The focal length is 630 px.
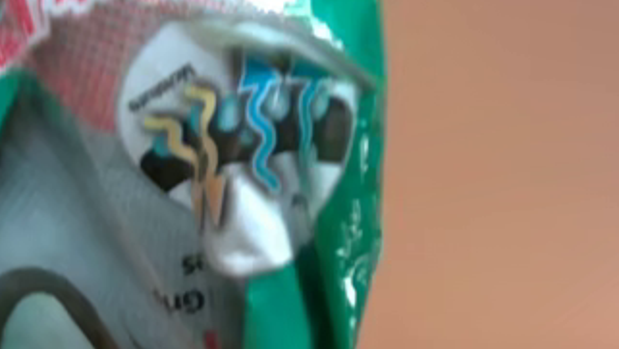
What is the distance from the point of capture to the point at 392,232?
2.296 ft

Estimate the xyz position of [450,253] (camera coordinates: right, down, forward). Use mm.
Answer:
(159, 90, 714)

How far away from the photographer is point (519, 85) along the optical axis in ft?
1.945

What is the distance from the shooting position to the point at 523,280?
0.730 m

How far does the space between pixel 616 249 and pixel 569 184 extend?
0.364 ft

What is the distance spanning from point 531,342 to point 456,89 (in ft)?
1.241

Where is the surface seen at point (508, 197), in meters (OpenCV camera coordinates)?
(0.208, 0.025, 0.665)

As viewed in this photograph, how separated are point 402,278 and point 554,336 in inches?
8.49

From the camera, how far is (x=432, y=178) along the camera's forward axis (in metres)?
0.655

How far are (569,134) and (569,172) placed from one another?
47 mm

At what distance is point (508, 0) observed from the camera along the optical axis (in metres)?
0.548

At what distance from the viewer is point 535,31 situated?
1.844 ft

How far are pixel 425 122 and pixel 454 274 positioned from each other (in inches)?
8.23

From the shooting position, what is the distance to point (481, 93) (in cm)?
59.9

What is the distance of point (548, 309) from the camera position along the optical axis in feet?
2.475

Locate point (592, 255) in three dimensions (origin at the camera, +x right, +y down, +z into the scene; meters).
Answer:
(0.315, 0.091, 0.702)

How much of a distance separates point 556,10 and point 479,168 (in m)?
0.169

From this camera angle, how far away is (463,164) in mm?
644
